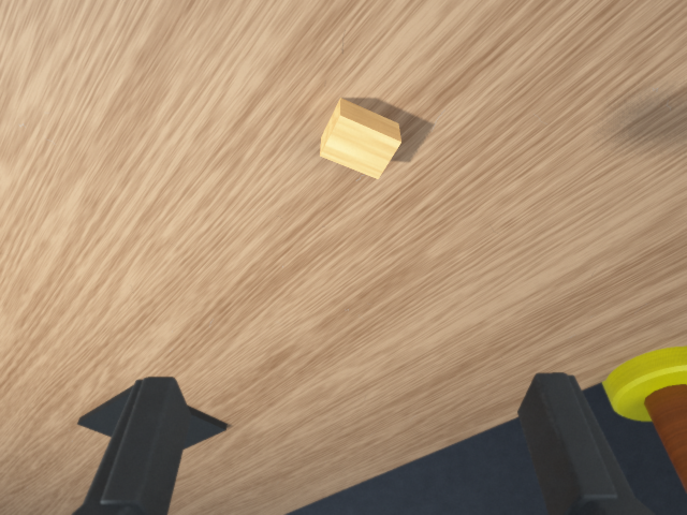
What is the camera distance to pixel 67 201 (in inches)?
11.03

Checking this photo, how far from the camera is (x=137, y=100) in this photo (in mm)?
236

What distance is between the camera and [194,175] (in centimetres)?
26.7

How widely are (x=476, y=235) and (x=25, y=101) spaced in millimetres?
258

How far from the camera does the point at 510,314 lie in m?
0.352

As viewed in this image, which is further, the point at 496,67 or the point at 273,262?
the point at 273,262

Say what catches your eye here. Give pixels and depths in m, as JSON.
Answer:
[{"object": "block", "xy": [360, 138], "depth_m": 0.230}]

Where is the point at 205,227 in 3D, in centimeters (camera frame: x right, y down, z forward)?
(-8.6, -1.8, 29.4)

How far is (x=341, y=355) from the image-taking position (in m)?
0.391

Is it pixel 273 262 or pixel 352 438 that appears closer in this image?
pixel 273 262

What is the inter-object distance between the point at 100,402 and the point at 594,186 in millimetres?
449

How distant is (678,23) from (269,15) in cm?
18.0

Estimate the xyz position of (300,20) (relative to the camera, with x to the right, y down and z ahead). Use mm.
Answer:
(-19, -105, 209)

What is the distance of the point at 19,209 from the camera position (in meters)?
0.285

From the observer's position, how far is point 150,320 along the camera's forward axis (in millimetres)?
359

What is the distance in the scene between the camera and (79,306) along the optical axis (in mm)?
348

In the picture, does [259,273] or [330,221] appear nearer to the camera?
[330,221]

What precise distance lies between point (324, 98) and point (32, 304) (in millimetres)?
270
